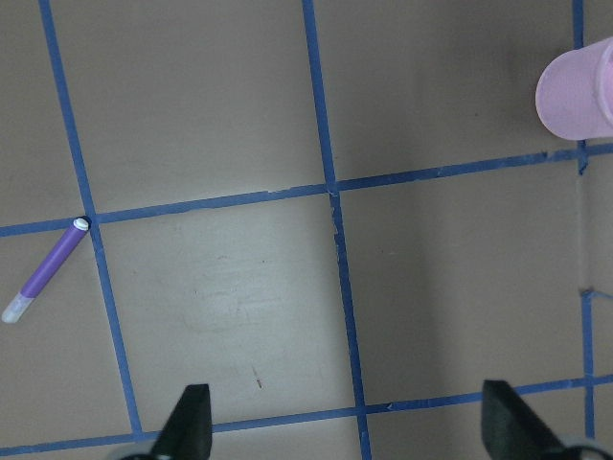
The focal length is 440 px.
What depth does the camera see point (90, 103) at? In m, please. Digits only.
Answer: 0.421
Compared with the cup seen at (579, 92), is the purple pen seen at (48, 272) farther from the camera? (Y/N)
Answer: Y
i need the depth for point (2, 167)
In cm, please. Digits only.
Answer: 43.1
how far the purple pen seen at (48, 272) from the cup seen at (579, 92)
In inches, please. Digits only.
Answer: 19.7
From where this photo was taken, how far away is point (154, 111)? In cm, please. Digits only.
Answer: 42.2
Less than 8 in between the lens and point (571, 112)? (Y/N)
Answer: N
